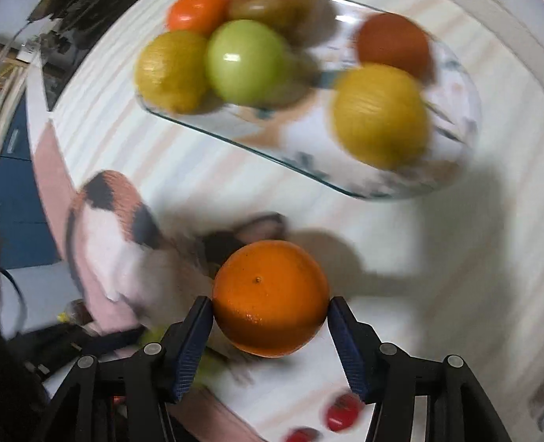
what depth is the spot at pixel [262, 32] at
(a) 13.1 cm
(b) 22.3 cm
a
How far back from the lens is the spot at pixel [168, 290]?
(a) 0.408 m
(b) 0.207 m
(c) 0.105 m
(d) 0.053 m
b
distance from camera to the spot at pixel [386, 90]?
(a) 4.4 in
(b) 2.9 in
a
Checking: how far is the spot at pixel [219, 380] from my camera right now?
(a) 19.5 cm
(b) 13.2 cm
a
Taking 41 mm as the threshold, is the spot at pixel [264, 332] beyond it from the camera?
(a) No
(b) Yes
b
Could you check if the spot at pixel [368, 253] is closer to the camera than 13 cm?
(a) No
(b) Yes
a
